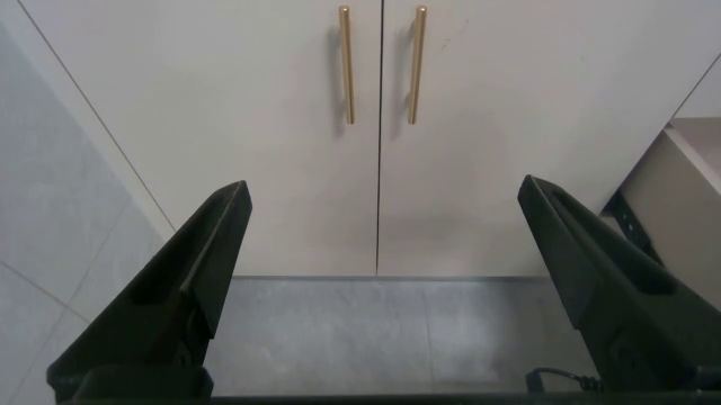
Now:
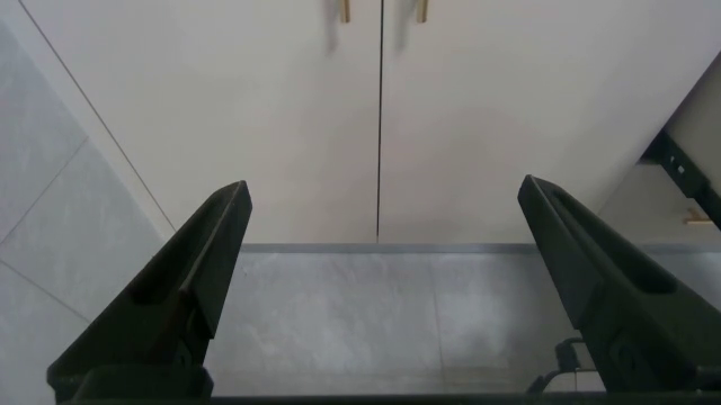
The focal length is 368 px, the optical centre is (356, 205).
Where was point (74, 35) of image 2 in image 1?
[130, 128]
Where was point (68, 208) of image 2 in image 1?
[116, 259]
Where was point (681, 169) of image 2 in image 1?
[630, 227]
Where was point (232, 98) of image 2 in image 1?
[255, 170]
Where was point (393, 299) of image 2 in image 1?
[390, 324]
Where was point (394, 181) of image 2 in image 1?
[391, 229]
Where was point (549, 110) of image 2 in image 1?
[521, 178]
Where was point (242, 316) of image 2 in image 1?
[258, 339]
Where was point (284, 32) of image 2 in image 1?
[300, 126]
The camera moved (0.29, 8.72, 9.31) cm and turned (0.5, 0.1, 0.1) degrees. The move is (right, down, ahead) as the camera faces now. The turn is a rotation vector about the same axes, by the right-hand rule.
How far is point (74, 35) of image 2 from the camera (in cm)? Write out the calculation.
In image 1: (130, 128)
Lens distortion: small
Without the rotation = (130, 128) rotated by (-0.5, -0.1, -0.1) degrees = (129, 132)
Shift in y = 132 - 35 = 97 px
Pixels from centre = 132 - 205 = -73 px
Depth = (focal length * move down - pixels from centre * move ahead) / shift = (368 * 8.72 - (-73) * 9.31) / 97 = (3208.96 - (-679.63)) / 97 = 3888.59 / 97 = 40.1 cm
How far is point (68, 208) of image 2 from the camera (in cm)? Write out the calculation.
In image 1: (116, 259)
Lens distortion: small
Without the rotation = (116, 259) rotated by (-0.5, -0.1, -0.1) degrees = (115, 263)
Shift in y = 263 - 208 = 55 px
Pixels from centre = 263 - 205 = 58 px
Depth = (focal length * move down - pixels from centre * move ahead) / shift = (368 * 8.72 - 58 * 9.31) / 55 = (3208.96 - 539.98) / 55 = 2668.98 / 55 = 48.5 cm
